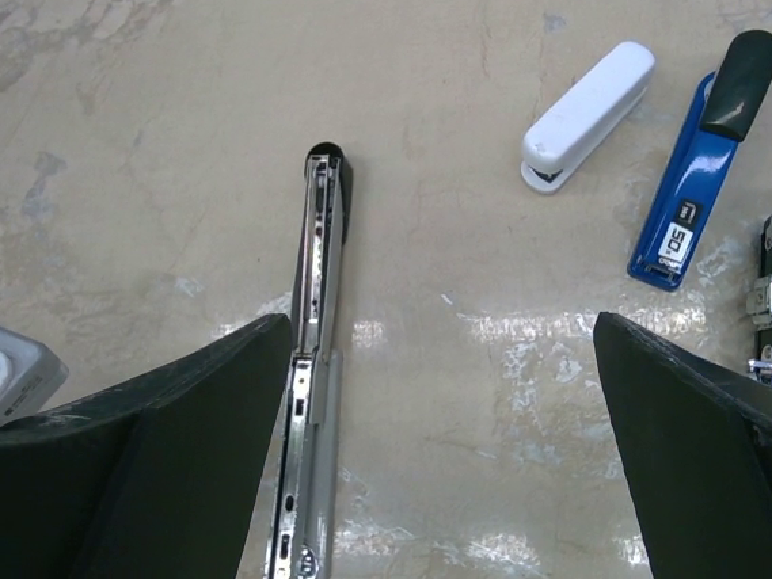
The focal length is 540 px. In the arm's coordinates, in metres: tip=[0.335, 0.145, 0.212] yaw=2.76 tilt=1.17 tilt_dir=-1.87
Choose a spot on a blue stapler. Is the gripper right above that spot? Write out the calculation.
Blue stapler: at (727, 98)
Going straight down, the gripper lands at: (505, 378)
Offset right in the image: about 0.133 m
Offset up in the image: about 0.143 m
Image right, in the arm's axes = (cos(yaw), sin(yaw)) = (cos(2.76), sin(2.76)) = (-0.928, 0.372)
Image up, in the arm's axes = (-sin(yaw), cos(yaw)) = (-0.372, -0.928)
Move = offset right * image right + offset up * image up = 0.133 * (-0.928, 0.372) + 0.143 * (-0.372, -0.928) = (-0.177, -0.083) m
New position = tip + move = (0.335, 0.145) + (-0.177, -0.083) = (0.158, 0.062) m
Length of the move = sqrt((-0.177)^2 + (-0.083)^2) = 0.195 m
Lined up (within 0.02 m)? 0.195 >= 0.02, so no
